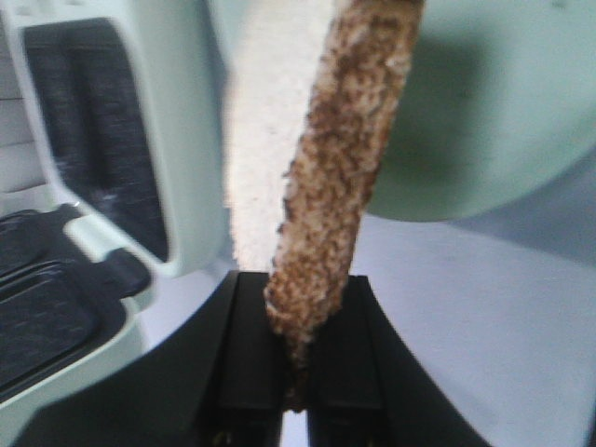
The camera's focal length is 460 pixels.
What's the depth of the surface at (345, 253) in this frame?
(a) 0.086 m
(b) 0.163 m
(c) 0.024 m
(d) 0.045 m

(a) 0.086 m

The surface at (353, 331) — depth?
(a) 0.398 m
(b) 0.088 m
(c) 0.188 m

(b) 0.088 m

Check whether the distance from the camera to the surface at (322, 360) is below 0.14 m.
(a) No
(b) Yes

(b) Yes

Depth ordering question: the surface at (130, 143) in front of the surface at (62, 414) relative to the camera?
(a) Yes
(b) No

(b) No

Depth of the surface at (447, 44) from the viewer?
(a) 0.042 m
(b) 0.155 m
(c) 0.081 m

(b) 0.155 m

